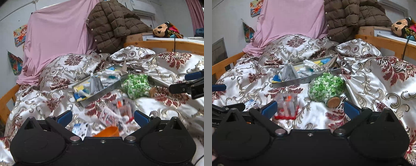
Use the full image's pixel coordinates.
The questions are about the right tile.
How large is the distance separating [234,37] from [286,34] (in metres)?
0.976

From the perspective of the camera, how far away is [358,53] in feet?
1.863

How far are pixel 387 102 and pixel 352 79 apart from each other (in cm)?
18.0

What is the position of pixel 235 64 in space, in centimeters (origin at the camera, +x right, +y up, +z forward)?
(-69.5, 15.5, 69.4)

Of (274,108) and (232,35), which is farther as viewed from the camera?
(232,35)

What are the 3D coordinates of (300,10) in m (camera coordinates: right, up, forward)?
(-0.164, 0.890, 1.009)

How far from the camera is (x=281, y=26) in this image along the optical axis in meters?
1.049

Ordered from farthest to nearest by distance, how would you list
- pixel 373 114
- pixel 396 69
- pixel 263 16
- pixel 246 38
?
pixel 246 38, pixel 263 16, pixel 396 69, pixel 373 114

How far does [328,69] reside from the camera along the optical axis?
428mm

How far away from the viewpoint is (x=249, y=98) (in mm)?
377

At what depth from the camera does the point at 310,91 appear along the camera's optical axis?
1.247 ft

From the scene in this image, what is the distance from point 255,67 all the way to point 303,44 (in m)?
0.429

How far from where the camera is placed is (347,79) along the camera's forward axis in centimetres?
41.2

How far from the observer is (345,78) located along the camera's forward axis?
0.378 m

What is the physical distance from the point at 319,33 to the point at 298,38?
410mm

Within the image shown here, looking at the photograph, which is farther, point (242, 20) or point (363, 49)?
point (242, 20)

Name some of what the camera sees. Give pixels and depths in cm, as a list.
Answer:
- upright grey pouch (289,73): 46.6 cm
- bottle (326,88): 35.9 cm
- rumpled patterned bedspread (373,80): 36.4 cm

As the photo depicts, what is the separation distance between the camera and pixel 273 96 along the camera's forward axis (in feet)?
1.347
